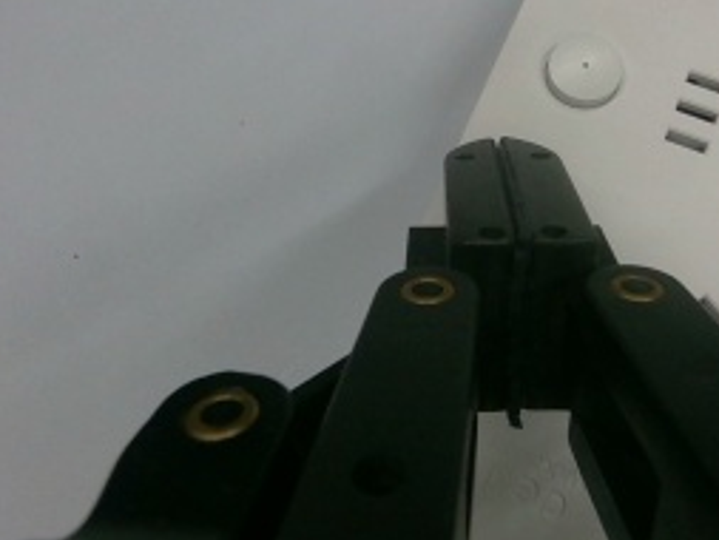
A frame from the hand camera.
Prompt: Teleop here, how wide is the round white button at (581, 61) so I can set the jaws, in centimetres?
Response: 1.4

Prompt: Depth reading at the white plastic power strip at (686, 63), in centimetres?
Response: 11.9

